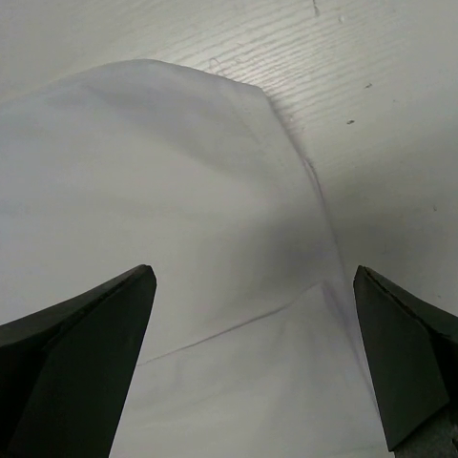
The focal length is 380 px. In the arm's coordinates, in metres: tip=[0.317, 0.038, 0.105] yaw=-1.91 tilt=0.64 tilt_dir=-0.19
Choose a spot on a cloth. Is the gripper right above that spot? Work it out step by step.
Cloth: at (164, 166)
Where the gripper would land: (276, 223)
Offset right in the image ≈ -0.071 m
Offset up in the image ≈ 0.035 m
Image right, in the arm's axes = (cos(yaw), sin(yaw)) = (cos(-1.91), sin(-1.91)) = (-0.333, -0.943)
Image up, in the arm's axes = (-sin(yaw), cos(yaw)) = (0.943, -0.333)
Move = offset right × image right + offset up × image up = -0.071 × (-0.333, -0.943) + 0.035 × (0.943, -0.333) = (0.057, 0.055) m
New position = tip + move = (0.317, 0.038) + (0.057, 0.055) = (0.374, 0.093) m
Distance to move = √(0.057² + 0.055²) = 0.079 m
Lined up (within 0.02 m)? 0.079 ≥ 0.02, so no
